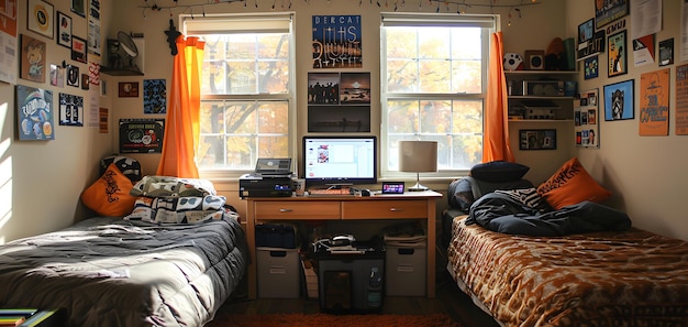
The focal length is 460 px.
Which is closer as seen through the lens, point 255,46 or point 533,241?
point 533,241

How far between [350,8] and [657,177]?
7.92ft

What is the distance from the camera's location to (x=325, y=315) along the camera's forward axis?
289 cm

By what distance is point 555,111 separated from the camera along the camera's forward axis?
3670 millimetres

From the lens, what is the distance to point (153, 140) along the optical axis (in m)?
3.61

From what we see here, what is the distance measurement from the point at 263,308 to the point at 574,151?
268 cm

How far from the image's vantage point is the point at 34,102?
2.72 metres

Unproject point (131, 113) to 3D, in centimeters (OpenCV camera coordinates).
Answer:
(-169, -39, 362)

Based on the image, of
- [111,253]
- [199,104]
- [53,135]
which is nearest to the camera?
[111,253]

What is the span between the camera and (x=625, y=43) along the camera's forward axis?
117 inches

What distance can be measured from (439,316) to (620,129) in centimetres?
174

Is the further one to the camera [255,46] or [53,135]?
[255,46]

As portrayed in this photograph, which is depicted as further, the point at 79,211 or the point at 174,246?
the point at 79,211

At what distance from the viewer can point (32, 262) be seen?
2.02 metres

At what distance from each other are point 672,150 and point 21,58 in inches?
148

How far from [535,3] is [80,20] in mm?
3430

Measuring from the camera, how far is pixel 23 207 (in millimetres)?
2697

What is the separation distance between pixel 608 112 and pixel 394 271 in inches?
73.0

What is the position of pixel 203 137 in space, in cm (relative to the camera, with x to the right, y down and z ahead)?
(-114, -21, 372)

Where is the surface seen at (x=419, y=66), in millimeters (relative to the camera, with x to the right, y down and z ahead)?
(615, -790, 3730)

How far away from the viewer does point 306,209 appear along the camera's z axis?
3.19m

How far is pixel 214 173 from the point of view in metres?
3.68

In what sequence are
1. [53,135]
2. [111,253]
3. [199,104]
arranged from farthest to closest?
[199,104], [53,135], [111,253]
